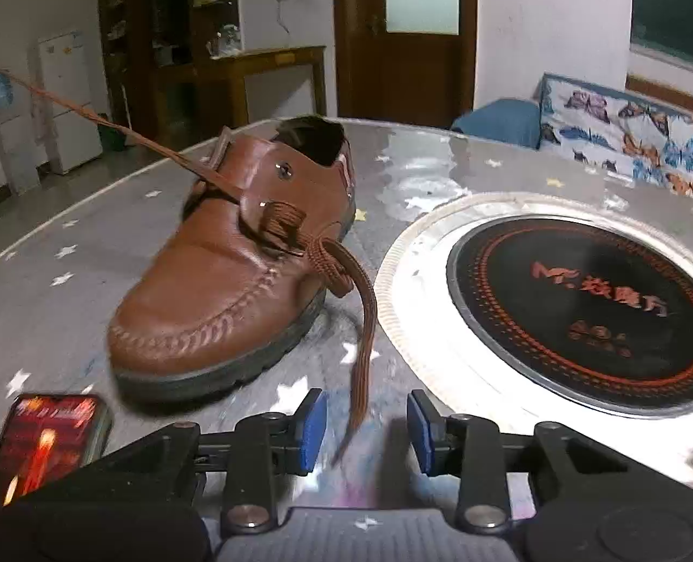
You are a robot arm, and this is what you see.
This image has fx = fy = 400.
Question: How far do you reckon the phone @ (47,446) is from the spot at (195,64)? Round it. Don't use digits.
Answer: two hundred twenty-four centimetres

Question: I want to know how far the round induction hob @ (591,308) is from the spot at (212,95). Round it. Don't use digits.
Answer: three hundred thirty-six centimetres

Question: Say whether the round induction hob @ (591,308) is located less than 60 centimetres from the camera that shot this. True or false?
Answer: true

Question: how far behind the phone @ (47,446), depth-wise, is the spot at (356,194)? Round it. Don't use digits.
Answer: twenty-five centimetres

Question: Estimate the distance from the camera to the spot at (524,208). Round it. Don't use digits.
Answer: thirty-six centimetres

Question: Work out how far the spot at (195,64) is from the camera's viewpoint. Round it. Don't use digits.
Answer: one hundred eighty-six centimetres

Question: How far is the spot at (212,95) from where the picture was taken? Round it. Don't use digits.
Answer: two hundred ninety-three centimetres

